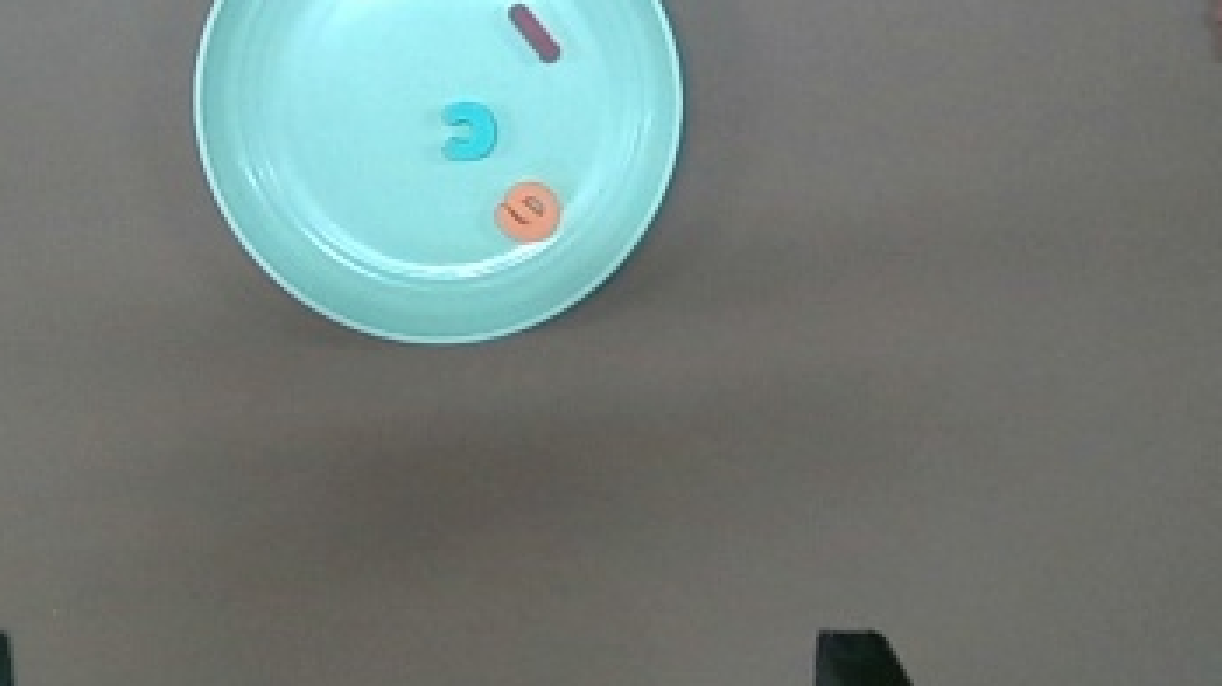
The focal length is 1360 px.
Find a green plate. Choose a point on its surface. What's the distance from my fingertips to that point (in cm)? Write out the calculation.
Where the fingertips would meet: pixel (419, 661), depth ≈ 16.4 cm
Green plate: pixel (435, 43), depth ≈ 56.5 cm
Forward = object depth - fingertip depth = 56.5 - 16.4 = 40.1 cm
Right of the fingertips ≈ -1.8 cm
Down from the fingertips ≈ -10.6 cm
Straight-line distance = √(forward² + right² + down²) = √(40.1² + (-1.8)² + (-10.6)²) = 41.5 cm
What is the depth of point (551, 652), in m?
0.606
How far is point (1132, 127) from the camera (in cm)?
57.5
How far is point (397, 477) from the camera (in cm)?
59.5
